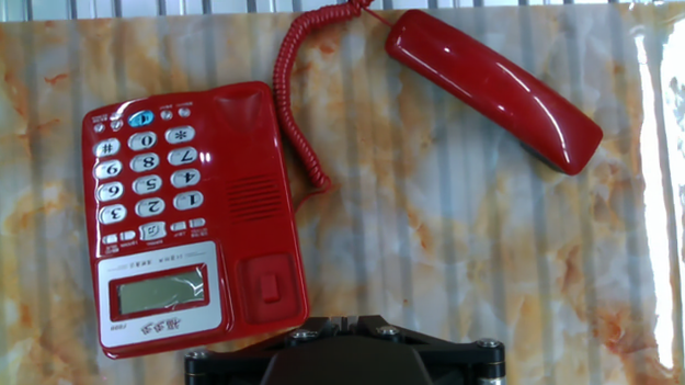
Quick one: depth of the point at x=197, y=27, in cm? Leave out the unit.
44.4
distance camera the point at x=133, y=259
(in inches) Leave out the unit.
15.3
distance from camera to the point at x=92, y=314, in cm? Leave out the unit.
44.1
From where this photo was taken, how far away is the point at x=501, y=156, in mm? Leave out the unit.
439
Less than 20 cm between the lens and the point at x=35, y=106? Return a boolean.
false
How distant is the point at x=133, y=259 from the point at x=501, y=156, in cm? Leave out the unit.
32.0
